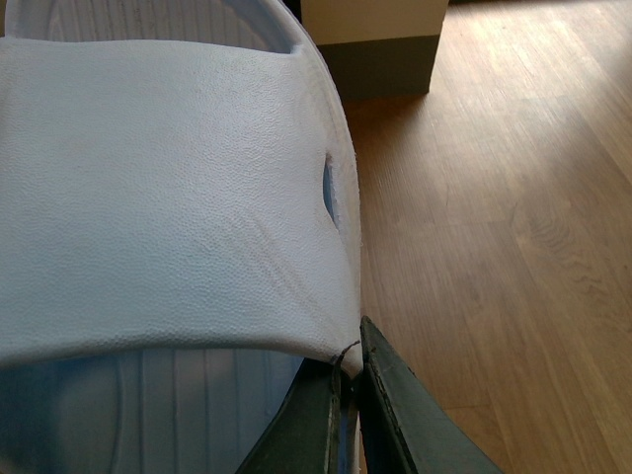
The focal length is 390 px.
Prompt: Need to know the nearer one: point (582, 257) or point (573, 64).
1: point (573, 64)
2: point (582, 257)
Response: 2

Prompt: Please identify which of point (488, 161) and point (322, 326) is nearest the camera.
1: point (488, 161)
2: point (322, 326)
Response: 2

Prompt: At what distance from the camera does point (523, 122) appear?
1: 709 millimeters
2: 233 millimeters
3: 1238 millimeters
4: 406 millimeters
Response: 1

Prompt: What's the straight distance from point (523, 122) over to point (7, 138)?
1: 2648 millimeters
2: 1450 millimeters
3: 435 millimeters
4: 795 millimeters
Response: 4

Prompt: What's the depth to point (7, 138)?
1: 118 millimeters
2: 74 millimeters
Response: 2

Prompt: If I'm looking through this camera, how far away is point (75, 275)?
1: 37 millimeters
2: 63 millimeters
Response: 2

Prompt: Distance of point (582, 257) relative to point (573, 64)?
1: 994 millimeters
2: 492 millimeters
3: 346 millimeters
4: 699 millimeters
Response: 2

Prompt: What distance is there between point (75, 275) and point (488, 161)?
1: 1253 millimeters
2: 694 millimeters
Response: 2

